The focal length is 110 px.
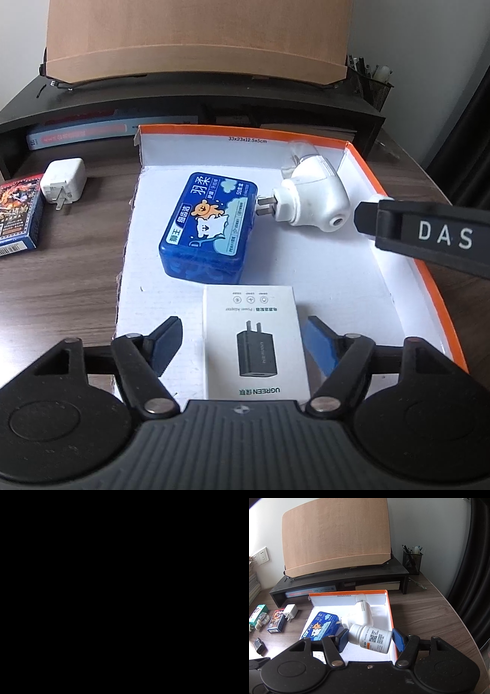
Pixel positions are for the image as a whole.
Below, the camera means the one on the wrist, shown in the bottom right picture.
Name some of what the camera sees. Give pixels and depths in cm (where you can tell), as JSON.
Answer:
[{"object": "green carton", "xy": [258, 613]}, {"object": "black lighter", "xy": [259, 646]}, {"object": "white pill bottle", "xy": [374, 638], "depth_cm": 12.2}, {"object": "card deck", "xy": [276, 622], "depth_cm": 25.5}, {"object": "clear plug-in bottle", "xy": [262, 620]}, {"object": "blue floss case", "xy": [320, 627], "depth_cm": 22.5}]

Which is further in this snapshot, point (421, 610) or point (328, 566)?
point (328, 566)

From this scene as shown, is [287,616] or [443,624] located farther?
[287,616]

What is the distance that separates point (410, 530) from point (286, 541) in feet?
1.703

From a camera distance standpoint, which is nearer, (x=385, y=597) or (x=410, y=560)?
(x=385, y=597)

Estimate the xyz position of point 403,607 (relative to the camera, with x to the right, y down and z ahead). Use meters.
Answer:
(0.096, 0.011, 0.313)

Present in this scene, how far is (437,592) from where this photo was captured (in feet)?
1.190

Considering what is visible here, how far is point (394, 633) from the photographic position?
12.2cm

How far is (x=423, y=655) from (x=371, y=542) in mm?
341

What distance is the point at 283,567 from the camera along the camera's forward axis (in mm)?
441

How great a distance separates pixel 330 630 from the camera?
22.6 centimetres

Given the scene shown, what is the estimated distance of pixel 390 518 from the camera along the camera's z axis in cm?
37.2

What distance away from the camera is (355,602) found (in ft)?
1.030

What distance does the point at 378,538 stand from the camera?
0.315 meters

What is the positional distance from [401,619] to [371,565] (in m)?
0.192

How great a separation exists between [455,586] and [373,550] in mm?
579

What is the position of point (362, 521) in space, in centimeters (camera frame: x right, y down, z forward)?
(-2.5, -26.0, 28.6)

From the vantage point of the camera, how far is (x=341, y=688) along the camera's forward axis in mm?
39
